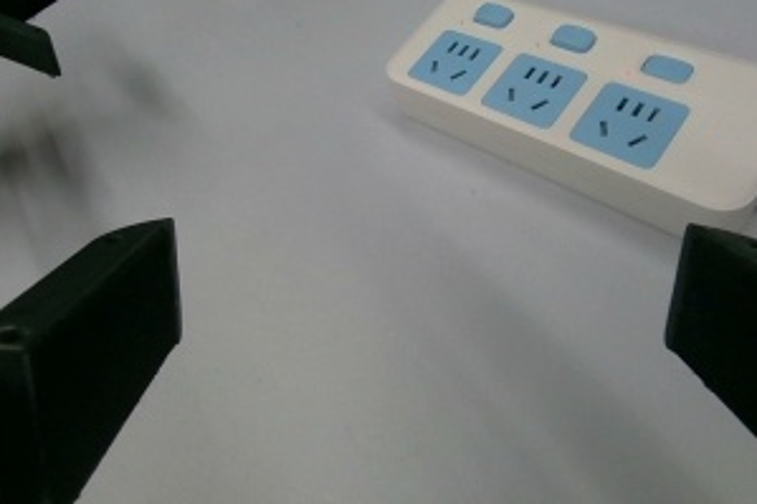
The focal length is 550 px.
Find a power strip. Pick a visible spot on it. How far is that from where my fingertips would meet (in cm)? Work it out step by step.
Where the fingertips would meet: pixel (409, 232), depth: about 11.2 cm
Power strip: pixel (651, 120), depth: about 21.6 cm
Forward = object depth - fingertip depth = 21.6 - 11.2 = 10.4 cm
Right of the fingertips: about 10.4 cm
Down from the fingertips: about -3.8 cm
Straight-line distance = sqrt(forward^2 + right^2 + down^2) = sqrt(10.4^2 + 10.4^2 + (-3.8)^2) = 15.2 cm
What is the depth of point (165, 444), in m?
0.234
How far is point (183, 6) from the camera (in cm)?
41.5
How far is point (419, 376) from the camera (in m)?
0.217
